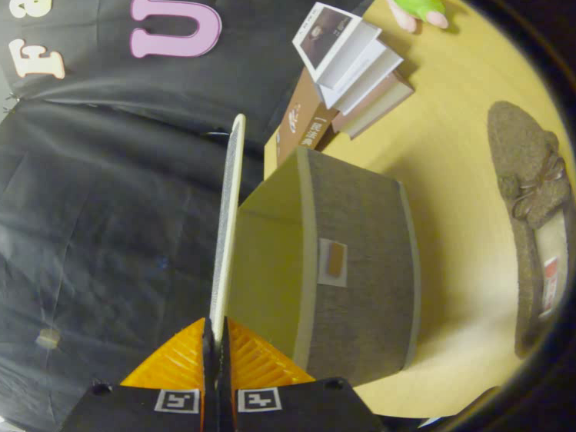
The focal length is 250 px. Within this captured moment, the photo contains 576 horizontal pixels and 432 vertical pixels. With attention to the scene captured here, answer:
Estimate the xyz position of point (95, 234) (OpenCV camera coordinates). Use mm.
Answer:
(-639, 72, 669)

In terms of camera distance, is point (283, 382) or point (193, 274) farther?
point (193, 274)

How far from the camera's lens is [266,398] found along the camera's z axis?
0.200ft

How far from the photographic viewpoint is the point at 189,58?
2.233ft

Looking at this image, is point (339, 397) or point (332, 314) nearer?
point (339, 397)

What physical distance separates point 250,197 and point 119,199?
65.2 cm

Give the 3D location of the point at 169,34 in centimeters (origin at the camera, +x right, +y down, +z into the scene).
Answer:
(-33.0, -71.7, 56.8)

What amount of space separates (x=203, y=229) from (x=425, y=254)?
29.61 inches

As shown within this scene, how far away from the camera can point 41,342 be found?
1.375 ft

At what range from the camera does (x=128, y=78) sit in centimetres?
72.5

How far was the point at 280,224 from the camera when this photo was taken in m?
0.435

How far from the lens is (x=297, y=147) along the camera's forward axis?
23.9 cm

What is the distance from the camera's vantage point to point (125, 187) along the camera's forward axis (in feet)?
2.560

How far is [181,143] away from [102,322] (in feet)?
2.760

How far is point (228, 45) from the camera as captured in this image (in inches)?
25.43

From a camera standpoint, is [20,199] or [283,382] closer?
[283,382]

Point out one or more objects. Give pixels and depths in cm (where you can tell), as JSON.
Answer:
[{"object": "bow", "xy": [537, 184]}, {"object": "brown carton", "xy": [304, 124], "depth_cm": 48.1}, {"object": "grey fabric storage box", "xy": [362, 274], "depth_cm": 21.1}, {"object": "wooden table", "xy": [458, 143]}]

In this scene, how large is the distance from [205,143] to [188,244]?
1.621 ft
